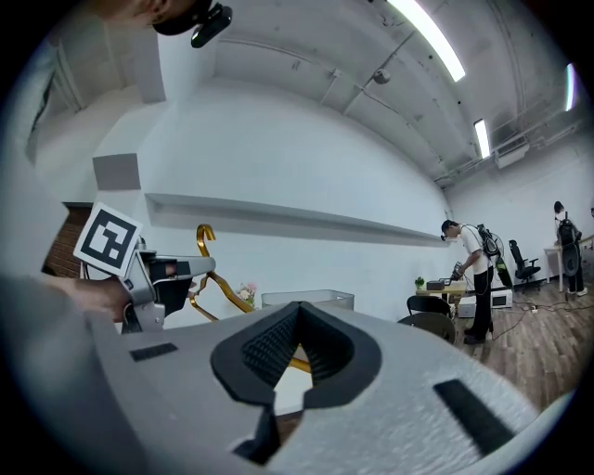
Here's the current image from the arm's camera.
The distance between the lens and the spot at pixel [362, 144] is 148 centimetres.
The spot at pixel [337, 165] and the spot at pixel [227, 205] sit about 96 centimetres from each other.
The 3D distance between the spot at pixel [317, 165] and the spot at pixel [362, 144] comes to 95 centimetres.
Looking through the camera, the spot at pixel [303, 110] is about 125 centimetres away.
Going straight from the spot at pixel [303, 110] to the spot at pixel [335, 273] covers 169 centimetres.
